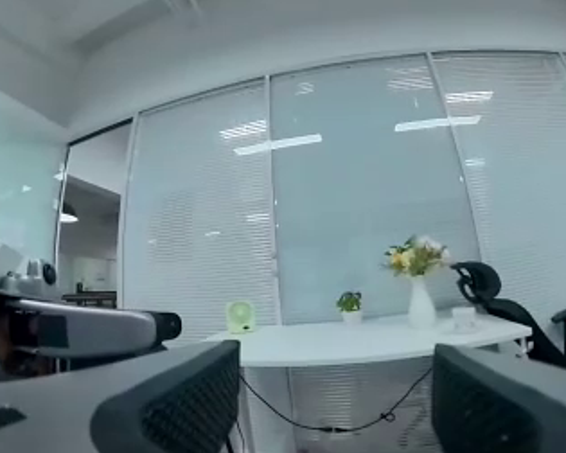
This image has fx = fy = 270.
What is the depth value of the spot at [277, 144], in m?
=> 1.600 m.
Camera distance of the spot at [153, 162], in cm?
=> Approximately 187.4 cm.
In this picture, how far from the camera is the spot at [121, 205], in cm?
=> Depth: 185.4 cm.
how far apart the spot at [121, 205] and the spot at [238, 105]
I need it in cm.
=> Estimated: 108.4 cm.
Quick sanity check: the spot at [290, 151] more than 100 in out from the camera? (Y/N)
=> N
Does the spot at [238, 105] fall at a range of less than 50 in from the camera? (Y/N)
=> N
